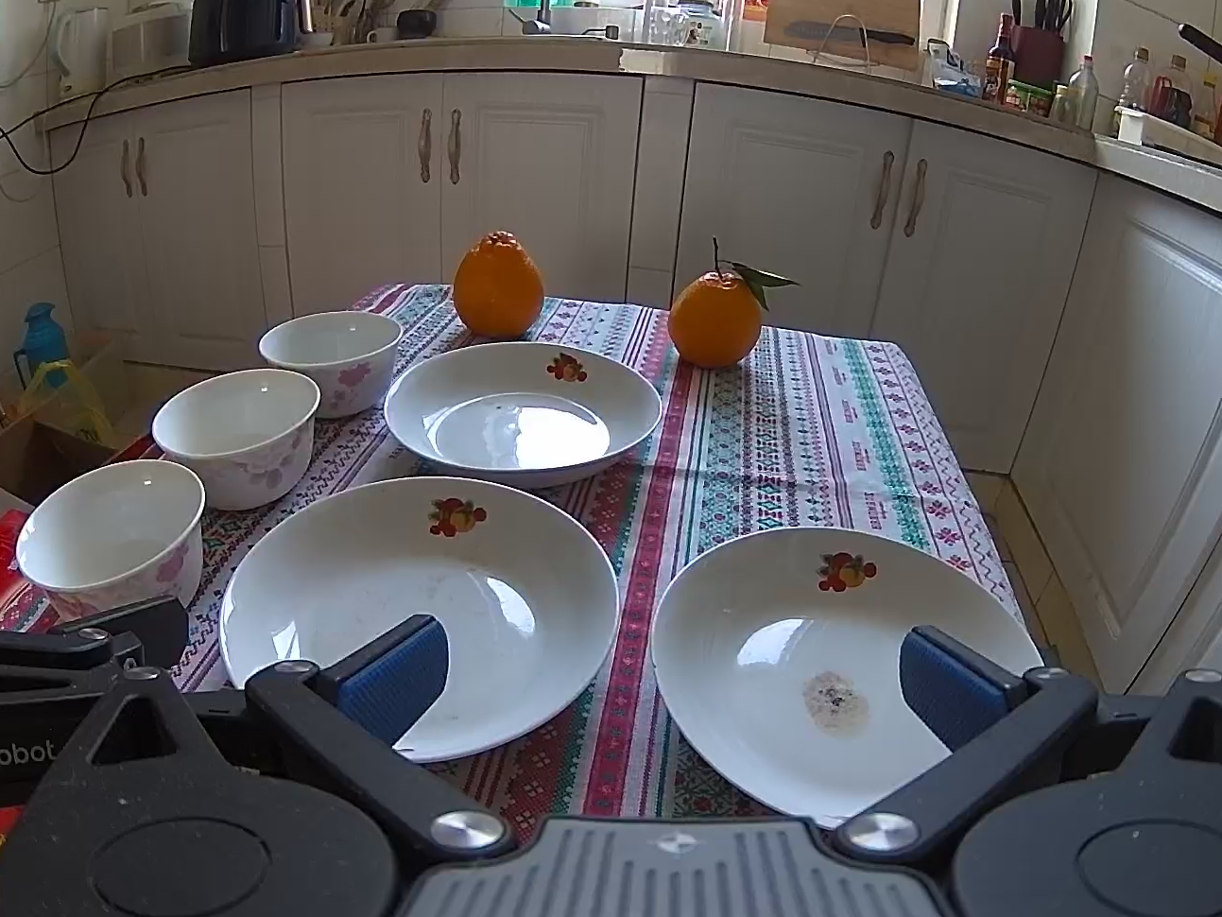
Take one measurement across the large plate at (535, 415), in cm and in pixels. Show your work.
Physical span ≈ 18.0 cm
Opposite edges: (387, 396), (652, 429)
Span in the image = sqrt((652 - 387)^2 + (429 - 396)^2) = 267 px
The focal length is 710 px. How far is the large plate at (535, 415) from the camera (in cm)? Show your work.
Distance = focal length * physical span / span in the image = 710 * 18.0 / 267 = 47.9 cm
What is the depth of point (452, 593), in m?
0.33
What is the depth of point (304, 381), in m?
0.40
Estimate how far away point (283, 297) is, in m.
1.36
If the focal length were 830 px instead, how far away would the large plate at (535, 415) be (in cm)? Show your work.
Distance = focal length * physical span / span in the image = 830 * 18.0 / 267 = 56.0 cm
